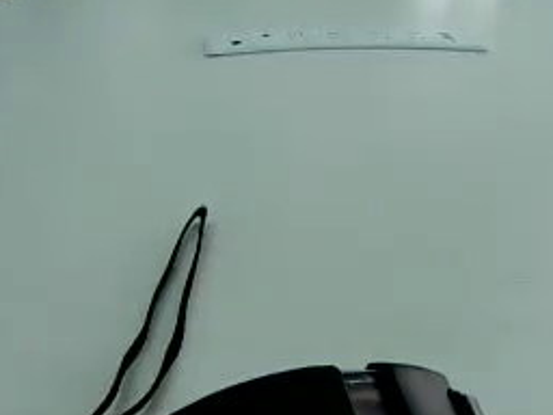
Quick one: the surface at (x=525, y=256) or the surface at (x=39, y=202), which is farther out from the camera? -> The surface at (x=39, y=202).
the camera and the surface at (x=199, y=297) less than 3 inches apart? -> No.
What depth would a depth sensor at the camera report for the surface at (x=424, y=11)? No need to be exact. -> About 22 inches.
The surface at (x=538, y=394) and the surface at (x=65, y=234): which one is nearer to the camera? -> The surface at (x=538, y=394).
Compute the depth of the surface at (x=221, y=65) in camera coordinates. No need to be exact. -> About 15 inches.
